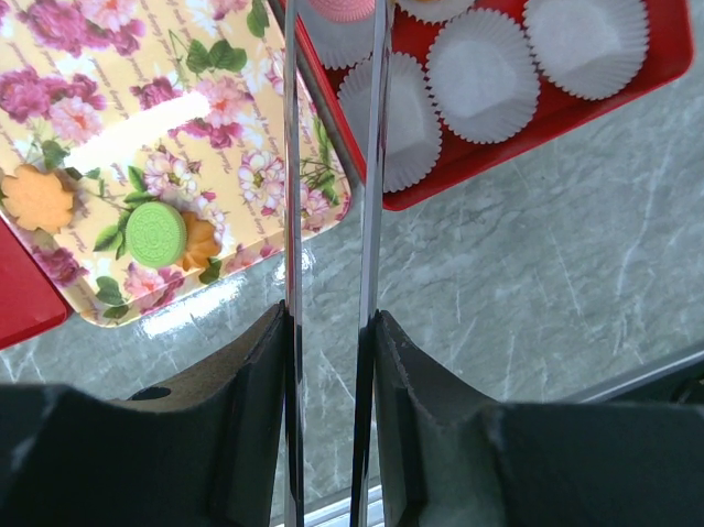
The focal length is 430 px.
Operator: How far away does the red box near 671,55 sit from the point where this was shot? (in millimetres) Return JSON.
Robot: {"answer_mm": 253}
